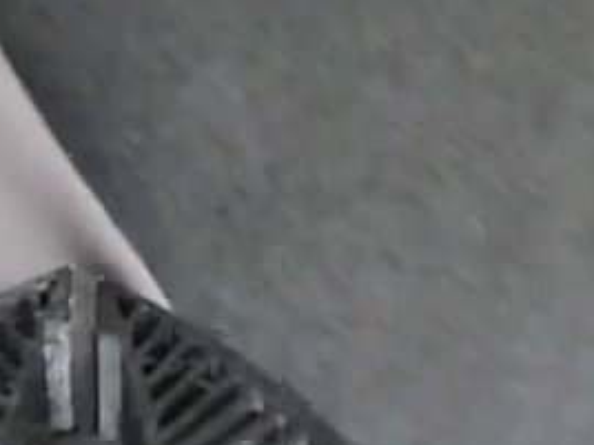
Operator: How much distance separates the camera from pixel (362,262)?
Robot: 0.162m
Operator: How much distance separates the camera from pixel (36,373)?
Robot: 0.115m
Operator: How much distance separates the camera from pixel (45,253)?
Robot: 0.135m
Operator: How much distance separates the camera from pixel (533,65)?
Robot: 0.161m
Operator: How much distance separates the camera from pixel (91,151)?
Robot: 0.148m
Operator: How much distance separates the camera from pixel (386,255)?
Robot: 0.162m
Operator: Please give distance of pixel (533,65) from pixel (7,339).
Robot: 0.091m
